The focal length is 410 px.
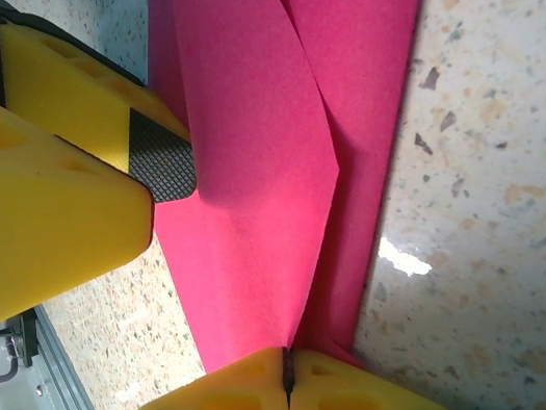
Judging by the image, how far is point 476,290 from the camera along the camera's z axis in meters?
0.063

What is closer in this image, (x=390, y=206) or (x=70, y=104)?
(x=390, y=206)

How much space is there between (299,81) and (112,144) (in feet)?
0.203

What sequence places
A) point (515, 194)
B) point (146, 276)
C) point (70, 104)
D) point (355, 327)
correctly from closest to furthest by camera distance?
point (515, 194)
point (355, 327)
point (70, 104)
point (146, 276)

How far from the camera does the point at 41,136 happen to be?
0.247 feet

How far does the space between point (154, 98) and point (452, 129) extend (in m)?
0.092

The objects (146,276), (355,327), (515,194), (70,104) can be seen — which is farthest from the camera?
(146,276)

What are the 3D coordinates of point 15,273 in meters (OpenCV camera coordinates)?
(-0.044, 0.012, 0.069)

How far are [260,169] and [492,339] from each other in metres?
0.055

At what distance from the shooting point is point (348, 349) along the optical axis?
0.084 metres

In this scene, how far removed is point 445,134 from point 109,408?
0.781 feet

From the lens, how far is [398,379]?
76 mm

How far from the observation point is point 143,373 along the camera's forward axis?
0.178 meters

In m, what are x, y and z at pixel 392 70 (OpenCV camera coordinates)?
(0.020, -0.022, 0.067)

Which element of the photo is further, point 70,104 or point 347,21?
point 70,104

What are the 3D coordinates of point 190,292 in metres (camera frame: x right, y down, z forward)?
(-0.026, 0.028, 0.130)

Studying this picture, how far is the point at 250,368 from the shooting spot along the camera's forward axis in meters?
0.078

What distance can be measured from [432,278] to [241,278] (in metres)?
0.048

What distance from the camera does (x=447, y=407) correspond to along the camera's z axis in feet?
0.226

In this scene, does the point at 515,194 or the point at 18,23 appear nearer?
the point at 515,194

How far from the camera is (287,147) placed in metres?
0.084

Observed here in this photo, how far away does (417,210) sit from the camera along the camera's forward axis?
0.225 ft
